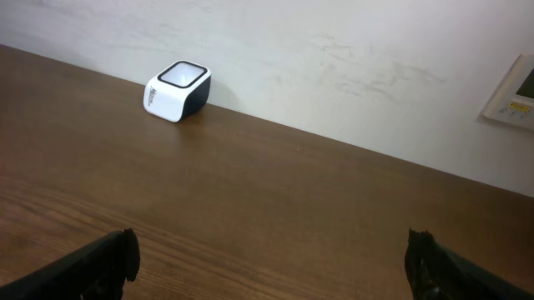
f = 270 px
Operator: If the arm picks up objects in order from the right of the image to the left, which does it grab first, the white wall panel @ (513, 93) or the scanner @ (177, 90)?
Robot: the white wall panel
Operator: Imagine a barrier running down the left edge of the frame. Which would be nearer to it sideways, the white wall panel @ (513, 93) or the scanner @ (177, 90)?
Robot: the scanner
